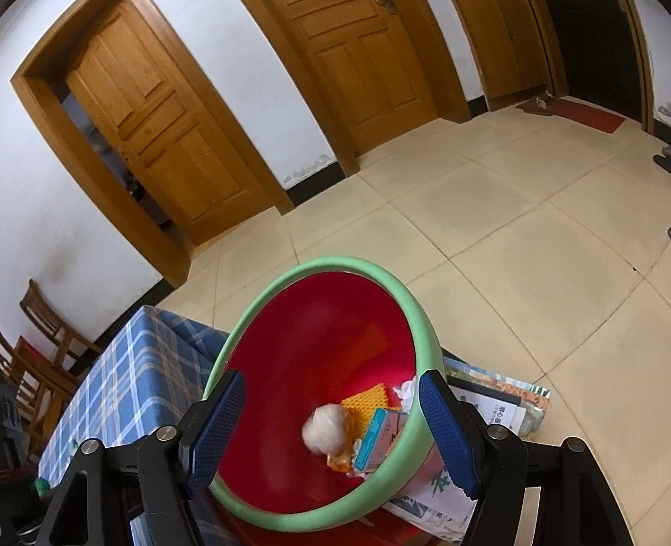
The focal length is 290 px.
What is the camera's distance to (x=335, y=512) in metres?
0.133

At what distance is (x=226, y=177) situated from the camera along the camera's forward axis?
174.3cm

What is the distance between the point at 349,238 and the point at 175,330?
35.63 inches

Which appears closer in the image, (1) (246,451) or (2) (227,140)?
(1) (246,451)

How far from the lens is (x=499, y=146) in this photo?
127.3cm

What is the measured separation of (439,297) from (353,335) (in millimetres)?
563

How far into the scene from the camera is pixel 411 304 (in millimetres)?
204

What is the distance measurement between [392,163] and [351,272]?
4.918ft

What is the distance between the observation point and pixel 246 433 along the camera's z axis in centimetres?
28.8

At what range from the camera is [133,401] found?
0.845ft

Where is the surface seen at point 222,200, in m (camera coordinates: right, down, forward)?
(-0.770, -0.507, 1.848)

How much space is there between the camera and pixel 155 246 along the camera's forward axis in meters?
1.637

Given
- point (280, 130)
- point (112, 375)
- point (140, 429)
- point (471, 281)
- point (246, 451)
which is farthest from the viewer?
point (280, 130)

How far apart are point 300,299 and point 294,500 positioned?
23.7 cm

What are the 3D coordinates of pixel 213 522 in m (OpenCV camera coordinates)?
(-0.099, 0.196, 0.153)

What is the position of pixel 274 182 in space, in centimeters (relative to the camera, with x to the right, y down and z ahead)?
(-34.6, -52.6, 160.2)

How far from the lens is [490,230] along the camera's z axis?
3.046 ft

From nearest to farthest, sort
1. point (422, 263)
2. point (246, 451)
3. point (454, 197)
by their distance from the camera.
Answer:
point (246, 451) < point (422, 263) < point (454, 197)

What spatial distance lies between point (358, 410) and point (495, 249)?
0.732 meters

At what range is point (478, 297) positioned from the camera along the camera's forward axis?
777mm

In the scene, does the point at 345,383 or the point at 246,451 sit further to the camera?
the point at 345,383

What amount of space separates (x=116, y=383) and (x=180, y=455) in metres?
0.375

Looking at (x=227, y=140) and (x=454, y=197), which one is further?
(x=227, y=140)
